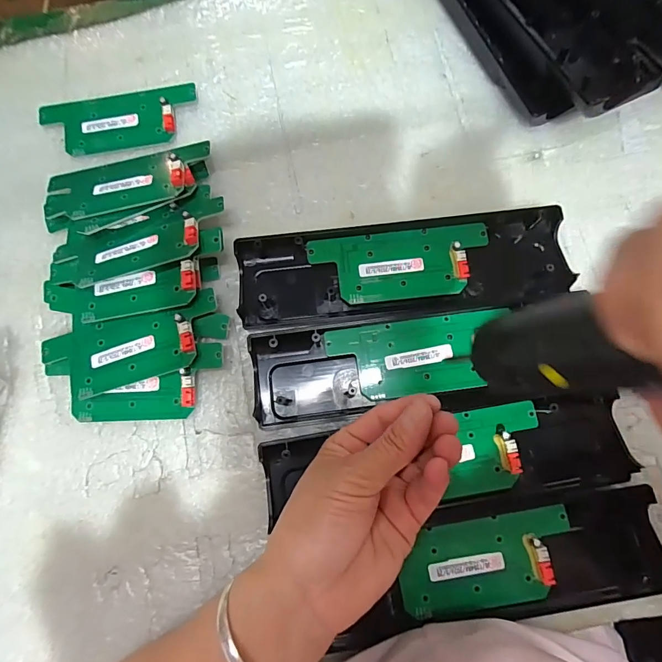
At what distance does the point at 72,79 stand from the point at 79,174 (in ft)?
0.357

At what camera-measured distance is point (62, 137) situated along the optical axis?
0.344 metres

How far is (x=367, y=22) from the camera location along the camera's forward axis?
35.9 cm

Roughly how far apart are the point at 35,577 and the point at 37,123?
1.206ft

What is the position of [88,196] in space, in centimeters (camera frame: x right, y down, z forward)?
(-19.2, -10.6, 31.1)

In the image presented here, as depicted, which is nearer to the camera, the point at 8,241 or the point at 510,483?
the point at 510,483

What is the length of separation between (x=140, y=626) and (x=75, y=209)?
1.002 ft

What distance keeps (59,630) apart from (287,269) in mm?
295

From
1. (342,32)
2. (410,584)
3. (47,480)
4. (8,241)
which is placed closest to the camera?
(410,584)

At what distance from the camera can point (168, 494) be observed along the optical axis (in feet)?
0.924

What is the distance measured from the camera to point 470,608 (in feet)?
0.822

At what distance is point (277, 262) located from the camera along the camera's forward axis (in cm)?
31.0

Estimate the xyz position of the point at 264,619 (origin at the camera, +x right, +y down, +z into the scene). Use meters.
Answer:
(-0.030, 0.133, 0.180)

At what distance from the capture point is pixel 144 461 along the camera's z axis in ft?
0.943

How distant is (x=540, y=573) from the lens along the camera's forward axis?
0.822ft

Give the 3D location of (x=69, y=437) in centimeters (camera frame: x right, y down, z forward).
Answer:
(-19.3, 7.9, 29.0)

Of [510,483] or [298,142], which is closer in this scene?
[510,483]

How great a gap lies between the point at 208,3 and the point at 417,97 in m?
0.220

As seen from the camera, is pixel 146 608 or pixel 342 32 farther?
pixel 342 32

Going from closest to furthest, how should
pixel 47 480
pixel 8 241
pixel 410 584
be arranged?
pixel 410 584, pixel 47 480, pixel 8 241

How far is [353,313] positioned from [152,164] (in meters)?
0.203

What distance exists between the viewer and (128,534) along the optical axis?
0.278m

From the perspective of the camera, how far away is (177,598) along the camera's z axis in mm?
267
